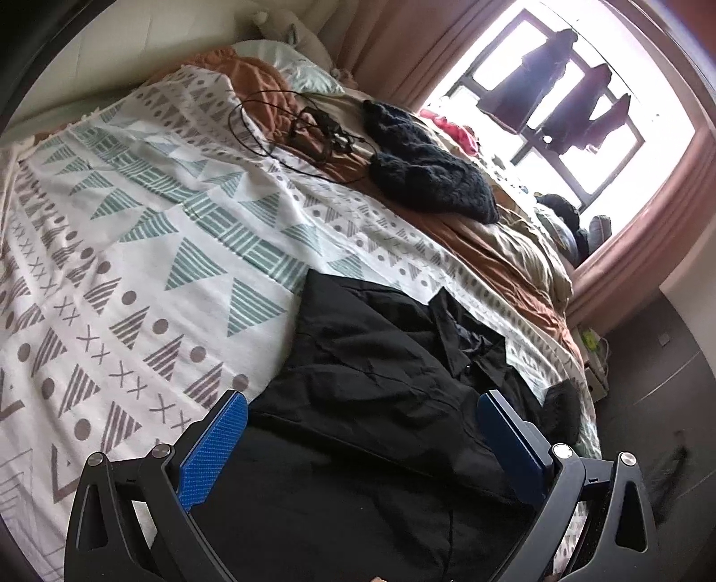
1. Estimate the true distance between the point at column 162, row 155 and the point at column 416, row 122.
Around 41.7 inches.
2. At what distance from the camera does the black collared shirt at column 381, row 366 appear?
Around 10.6 inches.
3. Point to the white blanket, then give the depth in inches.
column 156, row 268, 8.6 inches
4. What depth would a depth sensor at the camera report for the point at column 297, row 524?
Around 5.9 inches.
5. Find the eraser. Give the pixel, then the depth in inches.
Can't see any eraser.
